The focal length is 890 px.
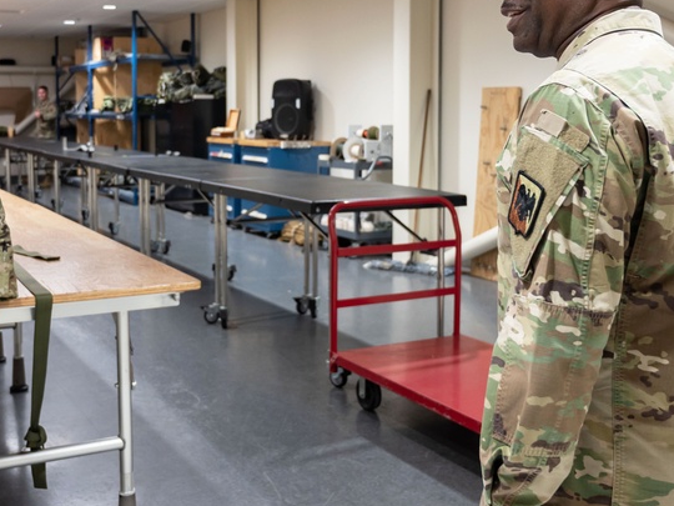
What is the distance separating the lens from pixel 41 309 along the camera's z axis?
229 centimetres

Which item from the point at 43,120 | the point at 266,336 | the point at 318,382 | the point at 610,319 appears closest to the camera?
the point at 610,319

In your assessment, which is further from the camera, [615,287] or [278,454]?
[278,454]

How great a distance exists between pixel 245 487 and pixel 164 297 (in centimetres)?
97

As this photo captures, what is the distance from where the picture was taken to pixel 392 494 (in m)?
3.20

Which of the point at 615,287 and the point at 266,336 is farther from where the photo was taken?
the point at 266,336

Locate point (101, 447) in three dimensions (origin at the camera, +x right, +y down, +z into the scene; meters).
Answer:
(-0.72, 0.60, 2.67)

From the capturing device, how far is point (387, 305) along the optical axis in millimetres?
6209

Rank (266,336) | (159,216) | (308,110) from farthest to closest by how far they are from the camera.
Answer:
1. (308,110)
2. (159,216)
3. (266,336)

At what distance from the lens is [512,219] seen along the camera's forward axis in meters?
1.23

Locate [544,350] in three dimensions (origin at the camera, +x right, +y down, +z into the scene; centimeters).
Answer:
(26, 12, 116)

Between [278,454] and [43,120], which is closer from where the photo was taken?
[278,454]

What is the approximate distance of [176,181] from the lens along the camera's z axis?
594 centimetres

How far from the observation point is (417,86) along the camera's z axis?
25.3 ft

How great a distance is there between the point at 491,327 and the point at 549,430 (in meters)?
4.56

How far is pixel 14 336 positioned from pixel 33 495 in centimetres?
124

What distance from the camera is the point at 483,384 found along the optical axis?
3.70m

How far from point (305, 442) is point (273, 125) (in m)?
6.54

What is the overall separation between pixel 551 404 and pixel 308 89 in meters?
8.69

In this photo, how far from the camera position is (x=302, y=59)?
32.6 feet

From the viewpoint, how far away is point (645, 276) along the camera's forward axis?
1.23 m

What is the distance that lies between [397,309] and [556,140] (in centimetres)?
501

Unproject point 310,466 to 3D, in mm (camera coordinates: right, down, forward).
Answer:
(-106, 815, 3414)
